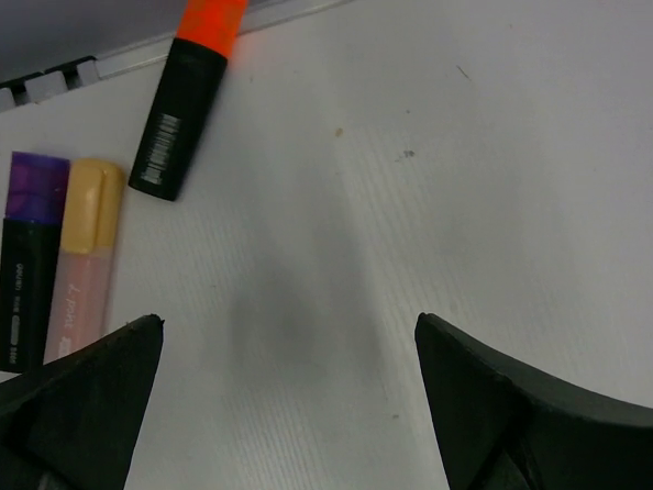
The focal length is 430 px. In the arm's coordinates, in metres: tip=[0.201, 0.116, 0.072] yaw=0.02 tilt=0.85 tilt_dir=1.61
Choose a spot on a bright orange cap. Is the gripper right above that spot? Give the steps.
Bright orange cap: at (212, 19)
Going straight down, the gripper lands at: (302, 309)
Gap right in the picture ≈ -0.041 m
Gap up in the picture ≈ 0.136 m
Picture right, in the arm's axes = (cos(yaw), sin(yaw)) = (cos(0.02), sin(0.02)) = (1.000, 0.020)
Picture up, in the arm's axes = (-sin(yaw), cos(yaw)) = (-0.020, 1.000)
Move = gap right × picture right + gap up × picture up = -0.041 × (1.000, 0.020) + 0.136 × (-0.020, 1.000) = (-0.044, 0.135) m
New position = tip + move = (0.201, 0.116) + (-0.044, 0.135) = (0.157, 0.251) m
Length of the move = √((-0.044)² + 0.135²) = 0.142 m
Lined up (within 0.02 m)? 0.142 ≥ 0.02, so no
